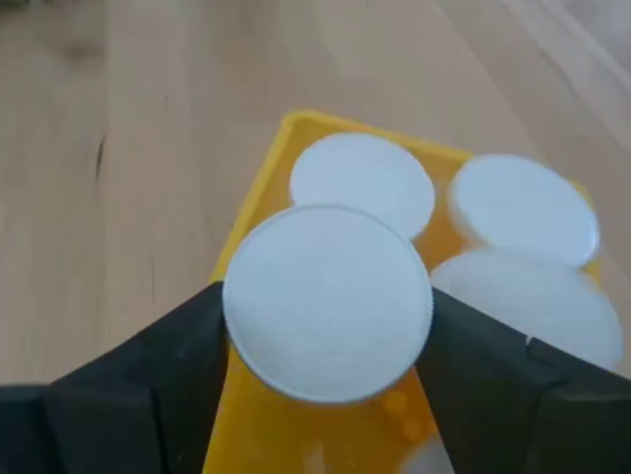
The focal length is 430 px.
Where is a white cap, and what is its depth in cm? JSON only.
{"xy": [329, 295], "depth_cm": 10.6}
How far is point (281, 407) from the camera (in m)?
0.156
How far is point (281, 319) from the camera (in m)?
0.104
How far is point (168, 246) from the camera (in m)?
0.195
